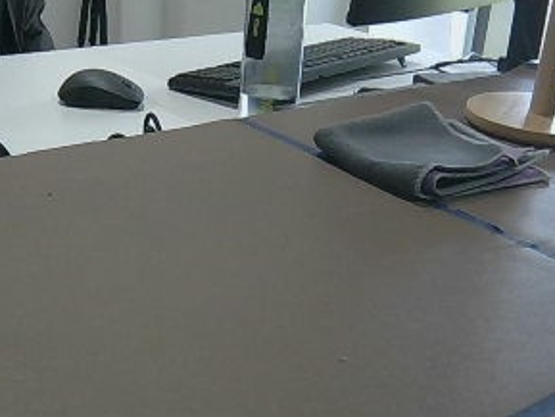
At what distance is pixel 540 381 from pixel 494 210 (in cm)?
21.4

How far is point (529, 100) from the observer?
0.817 metres

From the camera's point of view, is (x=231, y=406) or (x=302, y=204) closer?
(x=231, y=406)

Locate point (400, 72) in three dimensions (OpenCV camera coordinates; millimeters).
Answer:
(178, -198, 1341)

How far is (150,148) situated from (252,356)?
0.304m

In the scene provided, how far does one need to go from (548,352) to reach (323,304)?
10.9 centimetres

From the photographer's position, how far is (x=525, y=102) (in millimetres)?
810

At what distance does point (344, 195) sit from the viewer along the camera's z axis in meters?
0.609

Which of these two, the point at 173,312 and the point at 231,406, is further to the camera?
the point at 173,312

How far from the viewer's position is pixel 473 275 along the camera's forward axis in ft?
1.650

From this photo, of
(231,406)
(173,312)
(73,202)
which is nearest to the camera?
(231,406)

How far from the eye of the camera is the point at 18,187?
0.574 m

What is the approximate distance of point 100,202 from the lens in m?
0.560

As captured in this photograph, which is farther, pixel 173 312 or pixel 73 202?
pixel 73 202

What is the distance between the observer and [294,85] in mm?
1019

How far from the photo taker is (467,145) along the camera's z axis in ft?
2.222

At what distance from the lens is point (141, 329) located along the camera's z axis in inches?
16.40

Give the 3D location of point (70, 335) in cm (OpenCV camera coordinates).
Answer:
(-9.6, 5.9, 40.5)

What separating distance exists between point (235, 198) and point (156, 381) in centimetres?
22.6

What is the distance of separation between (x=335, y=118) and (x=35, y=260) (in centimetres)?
34.9

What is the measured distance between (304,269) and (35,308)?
5.87 inches

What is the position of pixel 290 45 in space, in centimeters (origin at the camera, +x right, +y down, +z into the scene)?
(1.4, -17.6, 98.8)

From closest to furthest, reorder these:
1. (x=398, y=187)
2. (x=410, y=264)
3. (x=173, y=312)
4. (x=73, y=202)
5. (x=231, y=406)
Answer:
1. (x=231, y=406)
2. (x=173, y=312)
3. (x=410, y=264)
4. (x=73, y=202)
5. (x=398, y=187)
